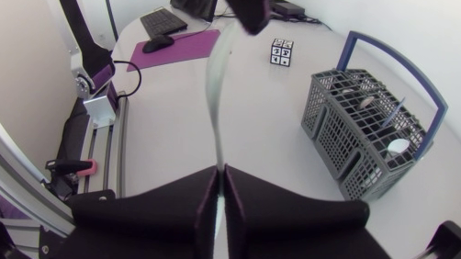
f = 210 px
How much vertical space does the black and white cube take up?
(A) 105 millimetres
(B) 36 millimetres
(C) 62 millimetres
C
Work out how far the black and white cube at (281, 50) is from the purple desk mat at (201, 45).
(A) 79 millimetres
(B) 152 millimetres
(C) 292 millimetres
C
